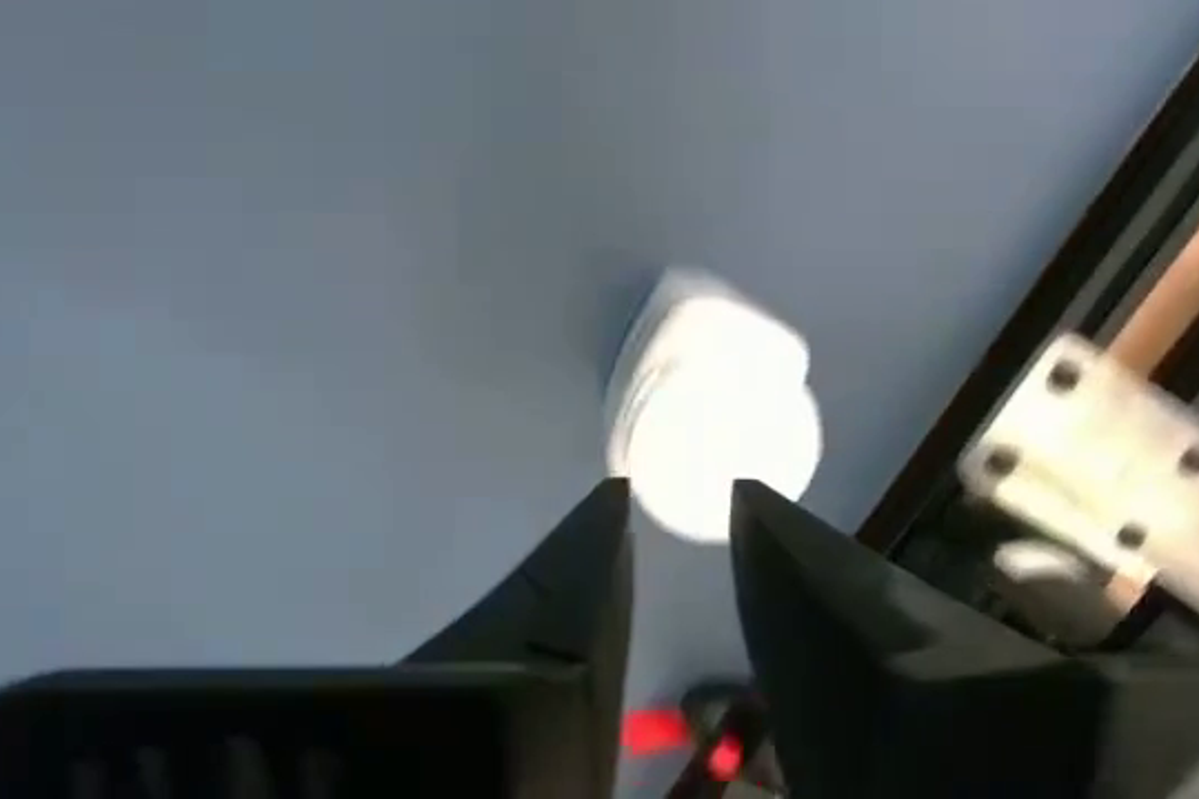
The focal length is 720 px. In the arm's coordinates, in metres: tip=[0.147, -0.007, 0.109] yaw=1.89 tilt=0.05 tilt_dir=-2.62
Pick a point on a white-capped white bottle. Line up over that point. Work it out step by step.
White-capped white bottle: pixel (711, 422)
Going straight down, the gripper lands at: (683, 437)
Error right in the picture: about 0.006 m
Error up in the picture: about 0.002 m
Picture right, in the arm's axes = (cos(yaw), sin(yaw)) = (cos(1.89), sin(1.89)) = (-0.314, 0.949)
Picture up, in the arm's axes = (-sin(yaw), cos(yaw)) = (-0.949, -0.314)
Move = error right * picture right + error up * picture up = 0.006 * (-0.314, 0.949) + 0.002 * (-0.949, -0.314) = (-0.004, 0.005) m
Target = tip + move = (0.147, -0.007) + (-0.004, 0.005) = (0.143, -0.002) m
Distance to move = sqrt((-0.004)^2 + 0.005^2) = 0.006 m
Lined up already (within 0.02 m)? 0.006 < 0.02, so yes
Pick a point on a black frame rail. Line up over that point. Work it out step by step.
Black frame rail: pixel (1077, 314)
Going straight down, the gripper lands at: (683, 437)
Error right in the picture: about 0.121 m
Error up in the picture: about 0.009 m
Picture right, in the arm's axes = (cos(yaw), sin(yaw)) = (cos(1.89), sin(1.89)) = (-0.314, 0.949)
Picture up, in the arm's axes = (-sin(yaw), cos(yaw)) = (-0.949, -0.314)
Move = error right * picture right + error up * picture up = 0.121 * (-0.314, 0.949) + 0.009 * (-0.949, -0.314) = (-0.047, 0.112) m
Target = tip + move = (0.147, -0.007) + (-0.047, 0.112) = (0.100, 0.105) m
Distance to move = sqrt((-0.047)^2 + 0.112^2) = 0.121 m
Lined up already (within 0.02 m)? 0.121 >= 0.02, so no
